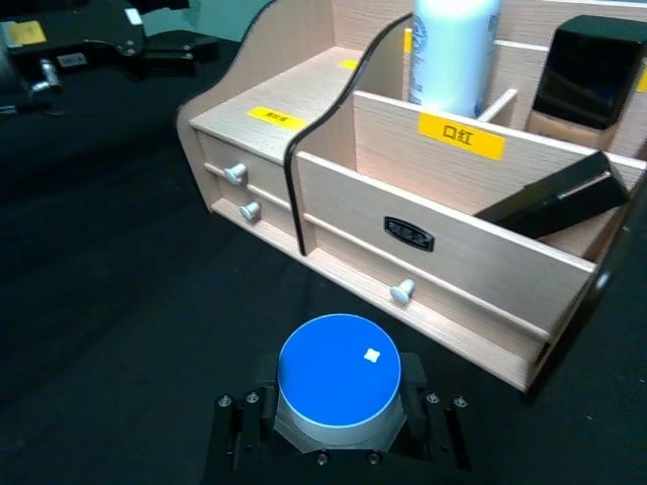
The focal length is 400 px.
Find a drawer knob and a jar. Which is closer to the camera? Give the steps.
Drawer knob: at (401, 293), depth: about 23.0 cm
Jar: at (339, 374), depth: about 15.1 cm
Compare the depths: 15.1 < 23.0
Answer: jar
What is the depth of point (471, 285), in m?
0.197
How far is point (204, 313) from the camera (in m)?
0.270
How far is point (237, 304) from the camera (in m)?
0.273
